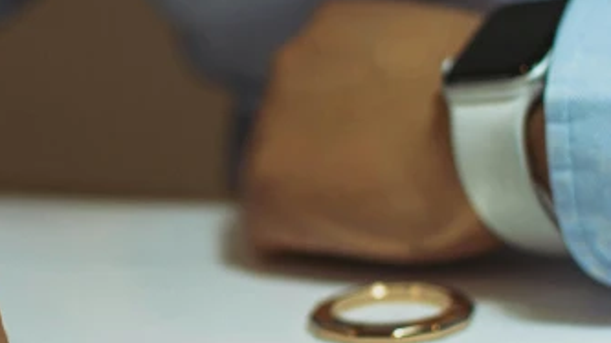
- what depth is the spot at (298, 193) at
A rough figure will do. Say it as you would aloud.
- Sixty-six centimetres.
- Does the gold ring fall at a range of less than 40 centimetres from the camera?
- No.
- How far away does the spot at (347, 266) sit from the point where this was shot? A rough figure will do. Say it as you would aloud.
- Sixty-seven centimetres.
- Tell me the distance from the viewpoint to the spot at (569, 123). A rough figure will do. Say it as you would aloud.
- Fifty-eight centimetres.
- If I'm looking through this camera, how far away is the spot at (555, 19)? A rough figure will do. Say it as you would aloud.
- Sixty centimetres.
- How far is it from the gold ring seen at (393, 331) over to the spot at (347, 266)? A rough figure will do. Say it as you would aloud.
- Eight centimetres.
